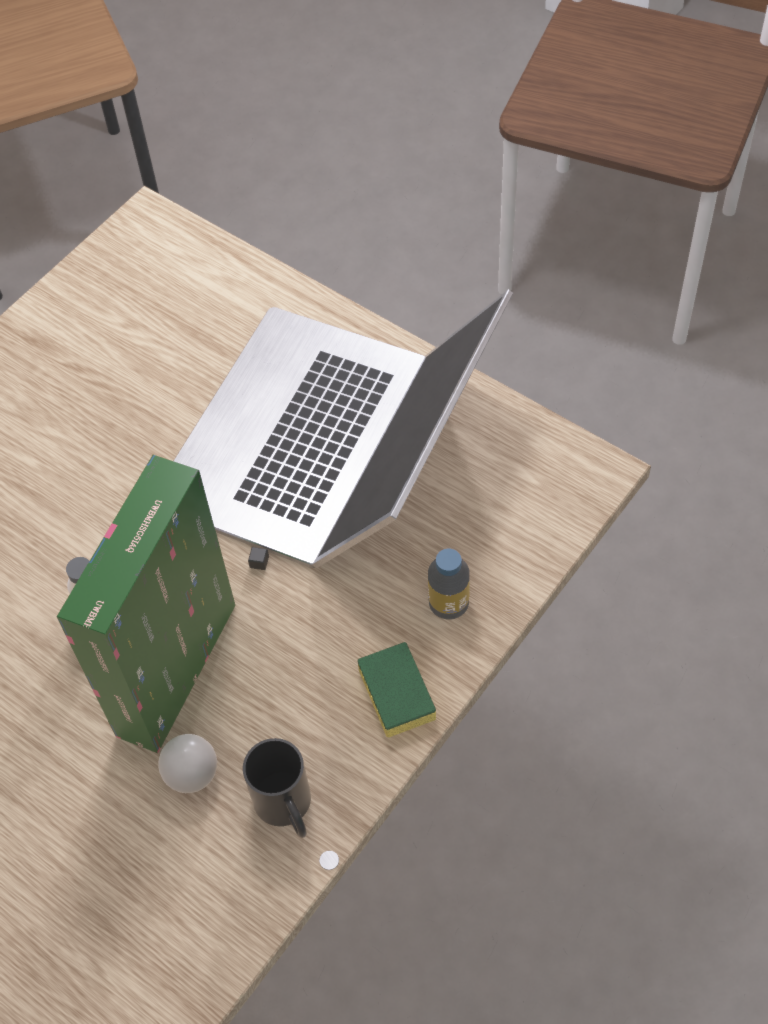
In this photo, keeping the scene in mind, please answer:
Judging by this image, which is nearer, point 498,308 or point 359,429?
point 498,308

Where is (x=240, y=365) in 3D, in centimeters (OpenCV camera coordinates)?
(-19.7, -20.1, 198.5)

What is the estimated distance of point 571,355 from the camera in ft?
9.695

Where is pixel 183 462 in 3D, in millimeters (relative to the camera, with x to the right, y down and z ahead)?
(-264, -65, 1903)

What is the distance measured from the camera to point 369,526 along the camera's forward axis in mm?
1677

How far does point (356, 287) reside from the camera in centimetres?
307.6

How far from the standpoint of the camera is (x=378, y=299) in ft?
10.026

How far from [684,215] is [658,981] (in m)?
1.649

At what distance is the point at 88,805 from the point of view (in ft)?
5.468

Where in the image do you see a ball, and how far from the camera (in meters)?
(187, 763), 1.621 meters

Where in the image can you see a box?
(150, 603)

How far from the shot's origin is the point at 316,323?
2019 mm

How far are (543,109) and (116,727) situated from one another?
5.060 ft

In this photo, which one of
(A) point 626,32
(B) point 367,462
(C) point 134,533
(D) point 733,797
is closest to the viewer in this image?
(C) point 134,533

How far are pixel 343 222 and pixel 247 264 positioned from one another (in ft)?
3.670

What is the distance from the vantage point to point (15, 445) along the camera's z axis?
194.3 cm

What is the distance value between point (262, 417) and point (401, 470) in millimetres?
306

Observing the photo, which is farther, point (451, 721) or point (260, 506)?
point (260, 506)

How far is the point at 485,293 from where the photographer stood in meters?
3.052
